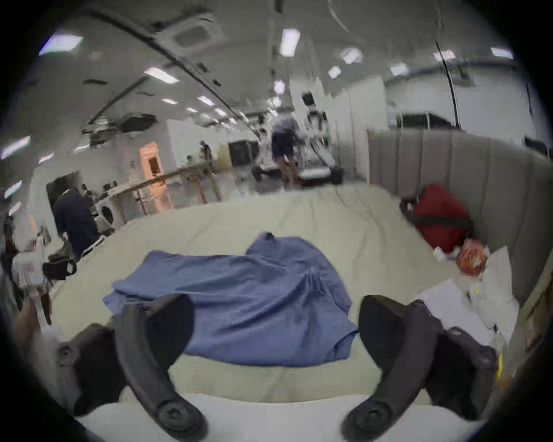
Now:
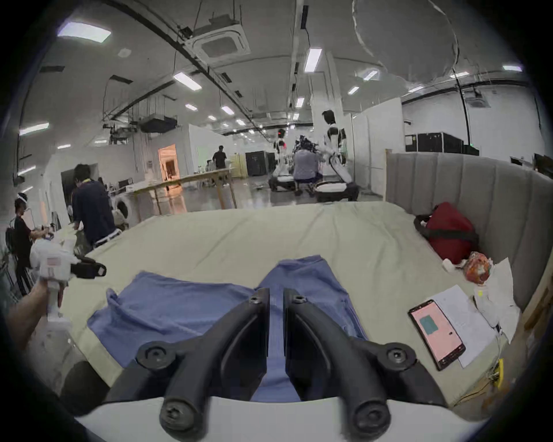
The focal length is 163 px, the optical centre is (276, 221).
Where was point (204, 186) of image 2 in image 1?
[189, 181]
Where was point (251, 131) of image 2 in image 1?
[232, 120]
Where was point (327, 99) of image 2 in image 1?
[308, 82]
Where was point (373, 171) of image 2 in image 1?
[357, 154]
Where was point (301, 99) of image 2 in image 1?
[282, 84]
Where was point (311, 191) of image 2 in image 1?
[295, 177]
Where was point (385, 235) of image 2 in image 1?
[368, 221]
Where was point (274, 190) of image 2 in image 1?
[258, 179]
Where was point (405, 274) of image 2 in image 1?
[390, 266]
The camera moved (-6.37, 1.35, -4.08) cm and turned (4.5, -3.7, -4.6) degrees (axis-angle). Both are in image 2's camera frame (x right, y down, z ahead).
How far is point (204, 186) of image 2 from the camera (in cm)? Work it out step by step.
In image 1: (189, 181)
Lens distortion: too large to triangulate
Depth: about 668.0 cm
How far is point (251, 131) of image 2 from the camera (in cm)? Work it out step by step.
In image 1: (232, 120)
Lens distortion: too large to triangulate
Depth: about 716.1 cm
